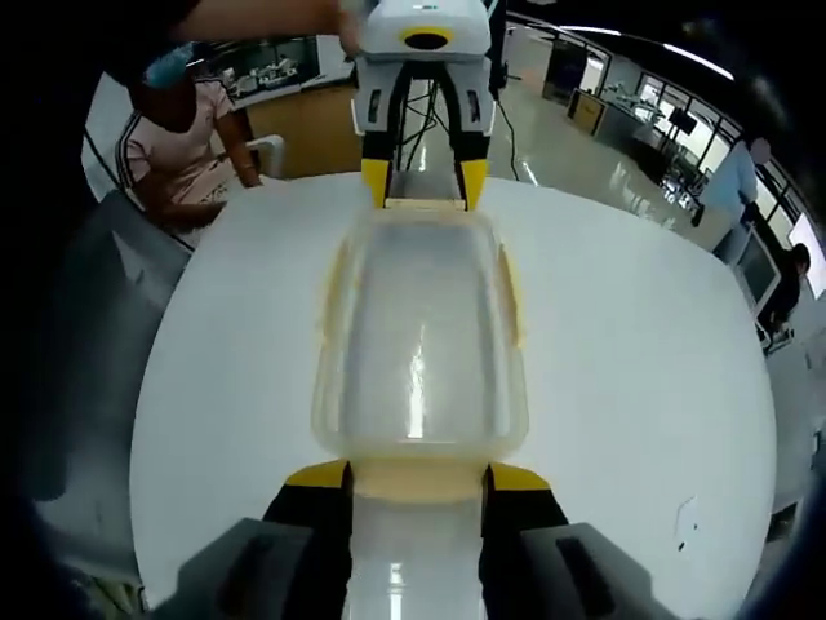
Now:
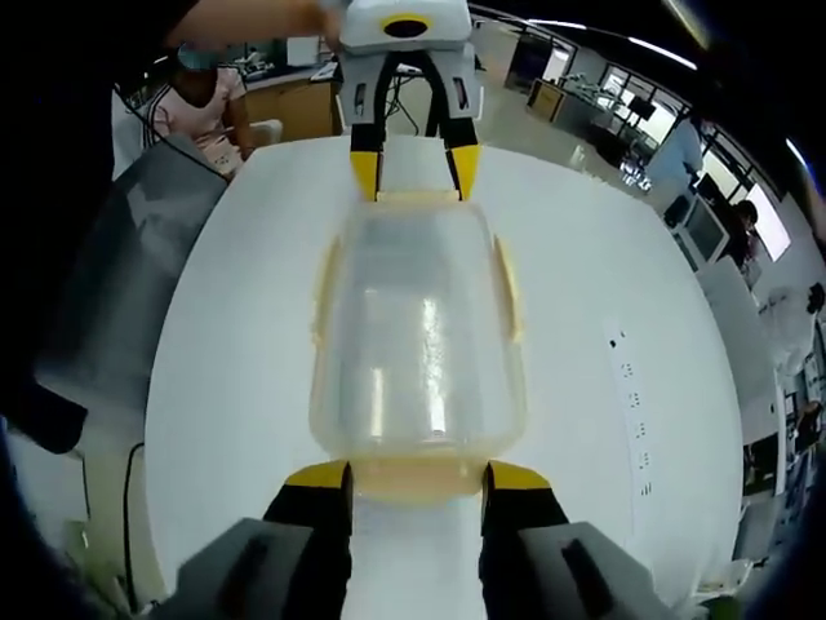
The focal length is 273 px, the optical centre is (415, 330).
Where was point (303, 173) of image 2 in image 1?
[272, 264]
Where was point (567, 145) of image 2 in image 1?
[608, 162]
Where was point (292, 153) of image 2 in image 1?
[266, 213]
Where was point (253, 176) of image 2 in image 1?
[208, 260]
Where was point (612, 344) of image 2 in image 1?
[677, 543]
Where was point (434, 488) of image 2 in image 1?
moved
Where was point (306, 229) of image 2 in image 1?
[265, 414]
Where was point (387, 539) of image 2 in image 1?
out of view
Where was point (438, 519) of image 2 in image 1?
out of view
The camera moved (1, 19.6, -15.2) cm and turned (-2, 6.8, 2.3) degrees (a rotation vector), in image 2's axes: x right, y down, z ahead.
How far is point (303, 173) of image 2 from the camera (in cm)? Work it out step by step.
In image 1: (272, 264)
Lens distortion: too large to triangulate
Depth ≈ 37.8 cm
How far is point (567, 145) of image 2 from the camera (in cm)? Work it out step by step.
In image 1: (608, 162)
Lens distortion: too large to triangulate
Depth ≈ 241.5 cm
